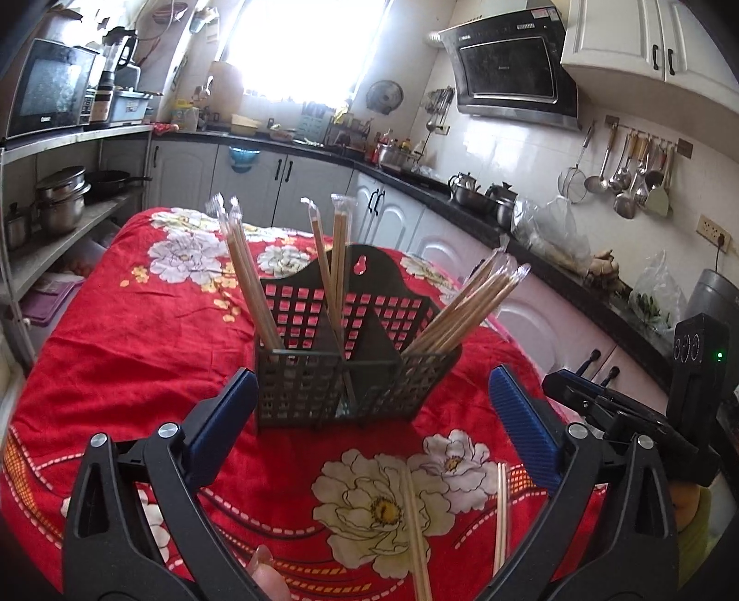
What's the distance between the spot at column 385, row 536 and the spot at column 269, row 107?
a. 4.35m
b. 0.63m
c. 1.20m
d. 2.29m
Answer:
d
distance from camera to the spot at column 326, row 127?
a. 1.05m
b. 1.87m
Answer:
b
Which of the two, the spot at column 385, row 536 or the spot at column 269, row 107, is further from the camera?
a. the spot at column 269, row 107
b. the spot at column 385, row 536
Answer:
a
